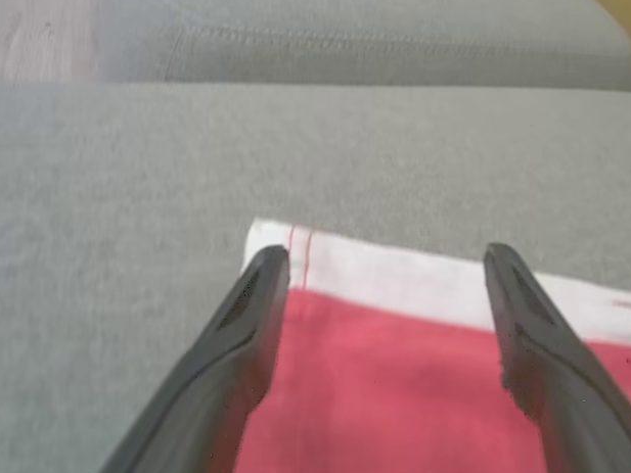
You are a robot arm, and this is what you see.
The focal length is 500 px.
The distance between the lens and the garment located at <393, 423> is 13 cm.
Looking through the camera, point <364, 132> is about 24 cm away.
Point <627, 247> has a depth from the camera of 20 cm.
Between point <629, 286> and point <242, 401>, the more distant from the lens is point <629, 286>.
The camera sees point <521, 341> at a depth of 8 cm.
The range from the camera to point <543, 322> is 8 cm.
